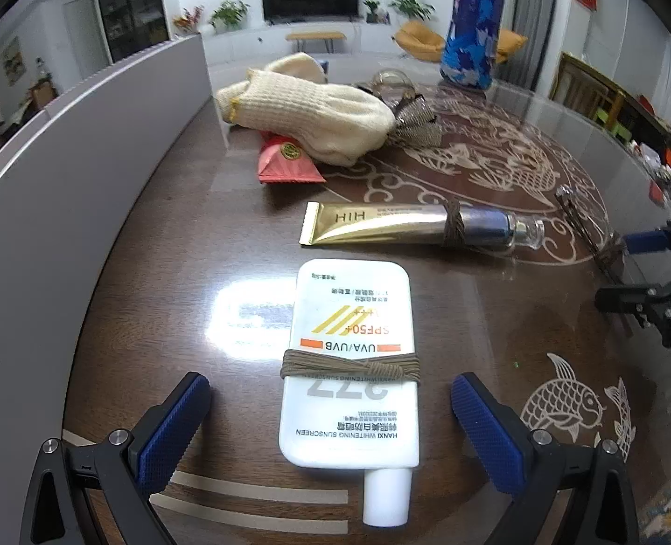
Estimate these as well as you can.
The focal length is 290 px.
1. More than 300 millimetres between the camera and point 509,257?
Nope
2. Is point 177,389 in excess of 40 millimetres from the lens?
Yep
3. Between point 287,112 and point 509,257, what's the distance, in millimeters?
~150 millimetres
